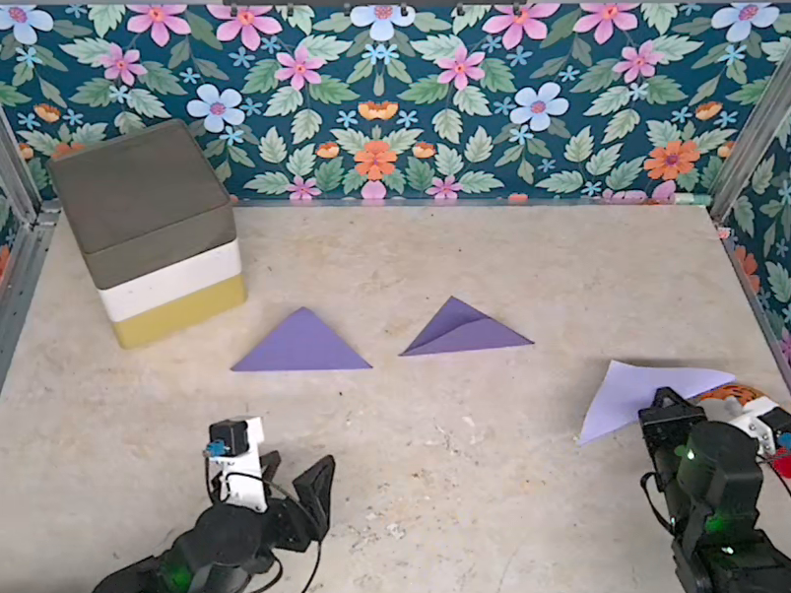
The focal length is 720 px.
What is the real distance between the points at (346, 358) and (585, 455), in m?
0.348
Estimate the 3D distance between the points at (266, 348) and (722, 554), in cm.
59.7
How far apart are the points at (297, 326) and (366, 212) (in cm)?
29.8
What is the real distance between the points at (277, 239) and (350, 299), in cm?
17.2
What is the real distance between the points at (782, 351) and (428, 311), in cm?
54.4
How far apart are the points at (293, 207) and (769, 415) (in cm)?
77.3
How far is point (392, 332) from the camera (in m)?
1.064
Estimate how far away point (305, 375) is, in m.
1.016
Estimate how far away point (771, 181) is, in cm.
113.3
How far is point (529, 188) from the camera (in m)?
1.247
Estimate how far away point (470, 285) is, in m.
1.125
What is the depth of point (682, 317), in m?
1.091
